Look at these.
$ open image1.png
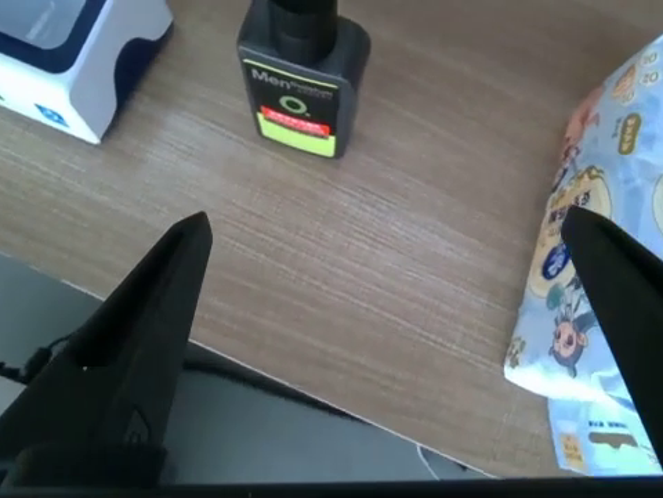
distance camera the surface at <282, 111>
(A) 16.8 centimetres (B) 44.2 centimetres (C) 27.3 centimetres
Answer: C
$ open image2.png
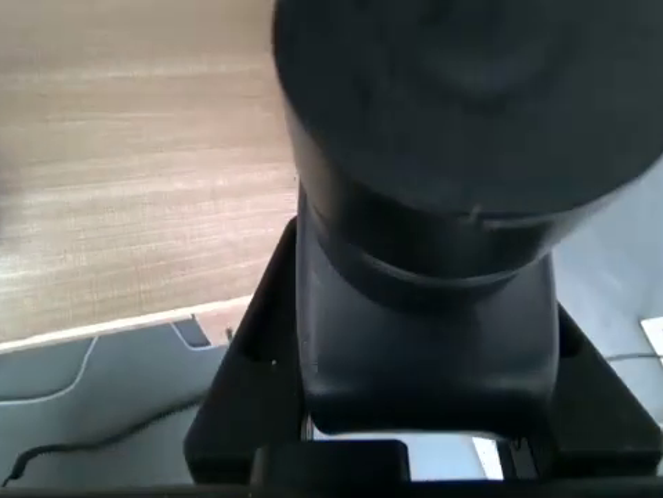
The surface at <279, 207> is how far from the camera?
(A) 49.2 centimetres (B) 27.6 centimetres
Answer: A
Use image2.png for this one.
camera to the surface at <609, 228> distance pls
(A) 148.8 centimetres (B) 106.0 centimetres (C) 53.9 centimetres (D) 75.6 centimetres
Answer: A
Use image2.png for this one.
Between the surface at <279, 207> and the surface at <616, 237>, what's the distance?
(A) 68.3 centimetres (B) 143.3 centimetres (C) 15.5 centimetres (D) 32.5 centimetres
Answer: B
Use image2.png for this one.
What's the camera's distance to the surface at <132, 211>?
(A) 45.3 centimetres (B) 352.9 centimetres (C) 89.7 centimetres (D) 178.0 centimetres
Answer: A
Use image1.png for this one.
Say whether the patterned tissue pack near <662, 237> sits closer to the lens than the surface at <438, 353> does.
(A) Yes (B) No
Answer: A
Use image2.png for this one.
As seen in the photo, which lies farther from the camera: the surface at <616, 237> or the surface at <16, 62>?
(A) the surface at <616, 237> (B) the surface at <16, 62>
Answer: A
